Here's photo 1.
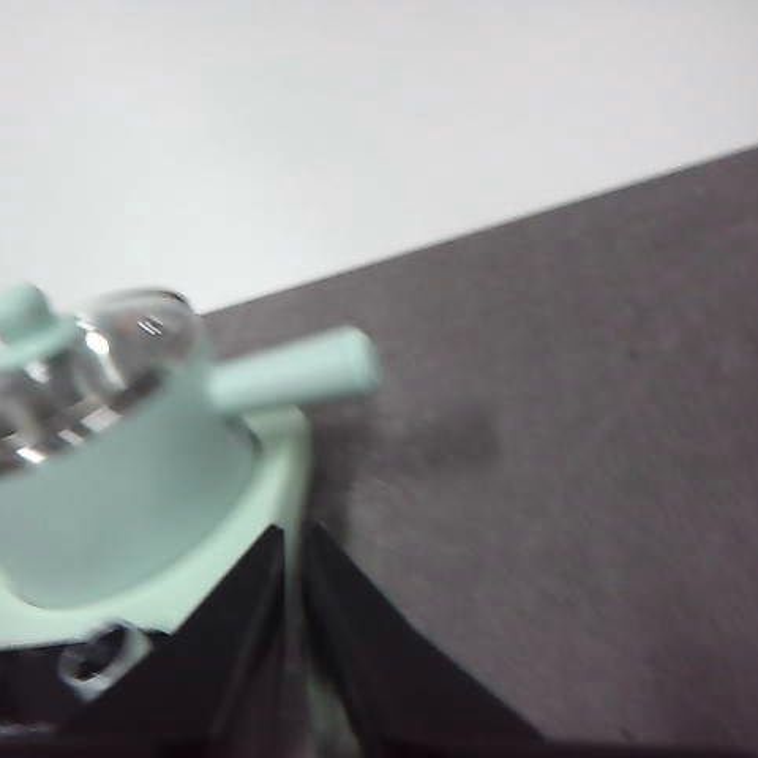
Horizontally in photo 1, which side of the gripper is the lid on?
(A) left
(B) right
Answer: (A) left
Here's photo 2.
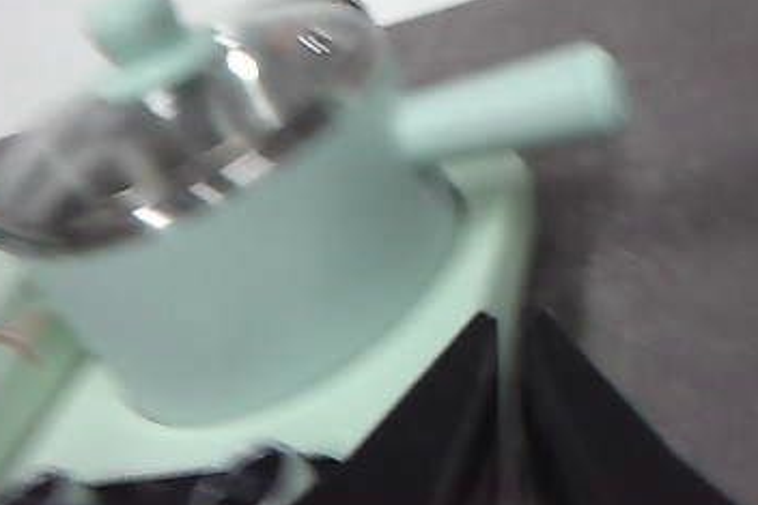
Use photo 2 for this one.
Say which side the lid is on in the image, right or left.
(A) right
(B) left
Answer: (B) left
